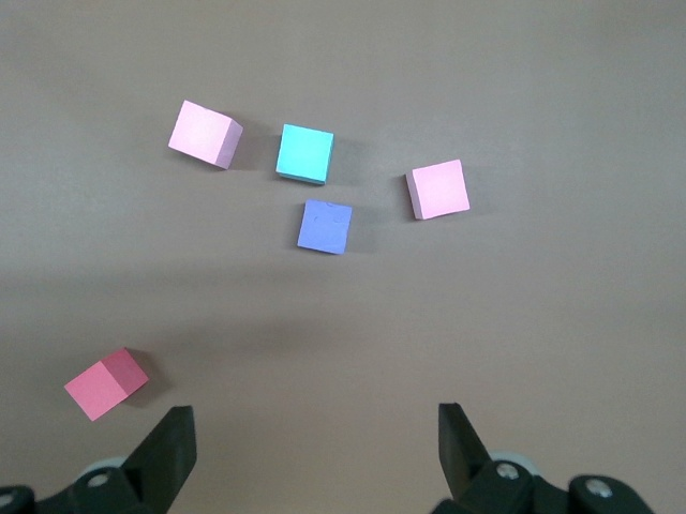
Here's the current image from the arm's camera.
whats the distance gripper tips -> the light blue block at (x=306, y=149)
In meters, please. Number only.
0.392
Camera frame question: should the TCP go up or down to point at the pink block at (x=206, y=134)?
up
Give me the side offset to the pink block at (x=206, y=134), measured from the fingertips. In meters, please.
0.154 left
What's the depth to the purple block at (x=325, y=225) in meters? Number only.
0.511
How far should I advance the hand so its fingertips are level with the pink block at (x=206, y=134) in meters? Number only.
0.359
To have my jaws aim straight at the purple block at (x=325, y=225), which way in my camera view: up or down?
up
